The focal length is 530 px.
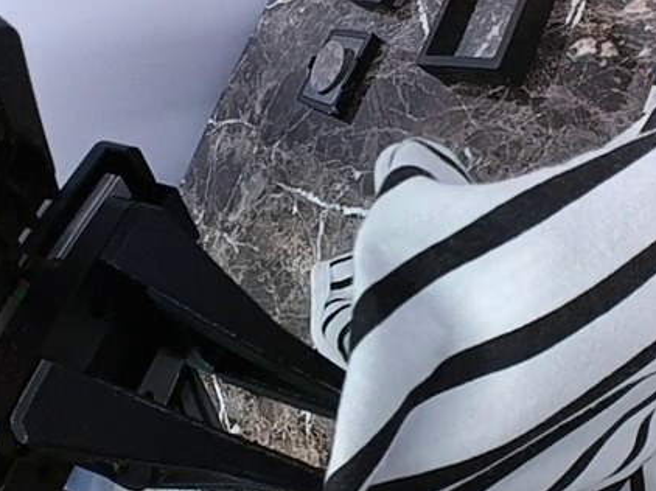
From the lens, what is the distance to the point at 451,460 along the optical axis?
9.1 cm

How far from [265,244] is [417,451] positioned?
1.126ft

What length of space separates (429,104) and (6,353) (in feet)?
0.870

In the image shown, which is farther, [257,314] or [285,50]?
[285,50]

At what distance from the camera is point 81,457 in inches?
4.34

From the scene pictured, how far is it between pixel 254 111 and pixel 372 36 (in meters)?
0.192

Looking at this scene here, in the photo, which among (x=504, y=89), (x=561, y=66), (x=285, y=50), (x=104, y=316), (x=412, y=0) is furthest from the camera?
(x=285, y=50)

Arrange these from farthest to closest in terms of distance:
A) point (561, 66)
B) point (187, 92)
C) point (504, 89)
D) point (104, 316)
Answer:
1. point (187, 92)
2. point (504, 89)
3. point (561, 66)
4. point (104, 316)

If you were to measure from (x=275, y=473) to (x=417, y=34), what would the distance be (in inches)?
12.05

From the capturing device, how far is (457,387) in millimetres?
88

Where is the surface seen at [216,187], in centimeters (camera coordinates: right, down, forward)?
(-11.7, -6.2, 55.2)

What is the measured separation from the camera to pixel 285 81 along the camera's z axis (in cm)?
49.2

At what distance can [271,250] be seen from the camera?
412 mm

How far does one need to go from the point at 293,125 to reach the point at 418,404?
0.388m

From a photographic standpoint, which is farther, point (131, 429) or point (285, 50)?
point (285, 50)

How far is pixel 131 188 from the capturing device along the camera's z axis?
0.509ft

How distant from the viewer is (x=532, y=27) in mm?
246

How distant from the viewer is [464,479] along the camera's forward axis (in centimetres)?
9.7

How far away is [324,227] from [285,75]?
0.209m

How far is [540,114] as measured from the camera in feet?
0.783

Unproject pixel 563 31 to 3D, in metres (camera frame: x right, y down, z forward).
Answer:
(0.119, -0.110, 0.239)

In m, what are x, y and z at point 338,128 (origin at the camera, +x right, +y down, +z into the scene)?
(0.007, -0.086, 0.387)

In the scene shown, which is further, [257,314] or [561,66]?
[561,66]
